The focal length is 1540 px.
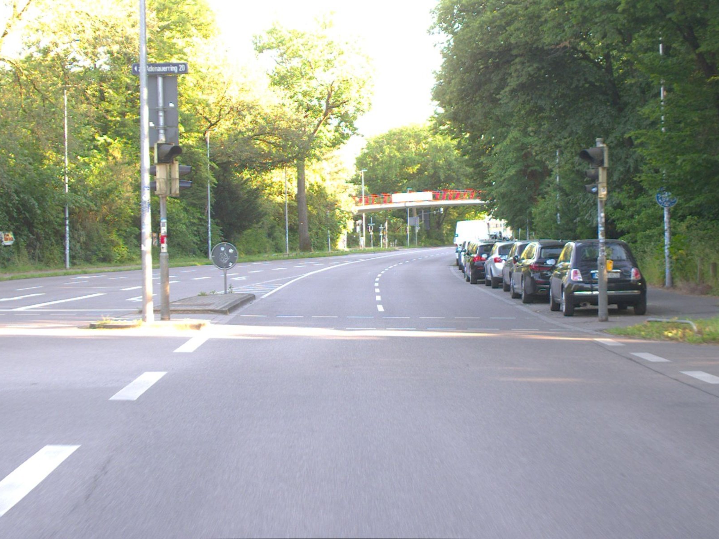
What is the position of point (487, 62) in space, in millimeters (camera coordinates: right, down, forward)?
(4569, -7358, 55106)

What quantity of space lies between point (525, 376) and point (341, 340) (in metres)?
5.66

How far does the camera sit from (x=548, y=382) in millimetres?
16206

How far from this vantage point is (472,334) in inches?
931

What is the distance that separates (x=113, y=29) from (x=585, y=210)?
21.6 m

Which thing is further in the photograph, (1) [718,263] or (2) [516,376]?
(1) [718,263]

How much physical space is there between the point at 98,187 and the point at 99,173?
0.72 metres

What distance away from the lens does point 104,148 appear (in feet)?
253

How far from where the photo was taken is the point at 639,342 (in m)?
22.2

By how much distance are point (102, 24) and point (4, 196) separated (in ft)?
27.6

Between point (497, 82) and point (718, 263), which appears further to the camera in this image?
point (497, 82)

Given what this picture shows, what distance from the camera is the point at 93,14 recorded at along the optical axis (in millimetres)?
65446

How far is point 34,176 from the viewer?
6728 cm

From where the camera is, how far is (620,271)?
1171 inches

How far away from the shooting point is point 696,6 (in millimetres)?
33281

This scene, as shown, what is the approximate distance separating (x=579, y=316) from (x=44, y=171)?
1639 inches

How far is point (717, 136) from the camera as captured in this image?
39075mm

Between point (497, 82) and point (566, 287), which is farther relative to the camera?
point (497, 82)

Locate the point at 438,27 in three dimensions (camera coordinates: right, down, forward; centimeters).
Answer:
(262, -800, 5126)

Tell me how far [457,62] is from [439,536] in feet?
155

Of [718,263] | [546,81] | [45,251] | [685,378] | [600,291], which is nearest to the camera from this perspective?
[685,378]

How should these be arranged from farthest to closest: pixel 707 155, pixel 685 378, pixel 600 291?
pixel 707 155
pixel 600 291
pixel 685 378

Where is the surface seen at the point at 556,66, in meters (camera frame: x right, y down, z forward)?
(7.32, -7.48, 57.33)
